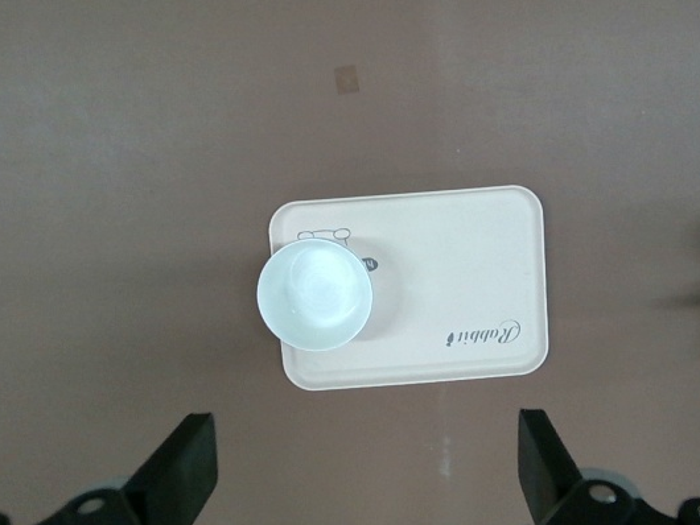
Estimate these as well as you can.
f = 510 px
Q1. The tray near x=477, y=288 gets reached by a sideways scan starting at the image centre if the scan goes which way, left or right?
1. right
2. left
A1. 1.

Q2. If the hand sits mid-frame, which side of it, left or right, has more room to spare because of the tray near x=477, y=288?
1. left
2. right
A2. 1.

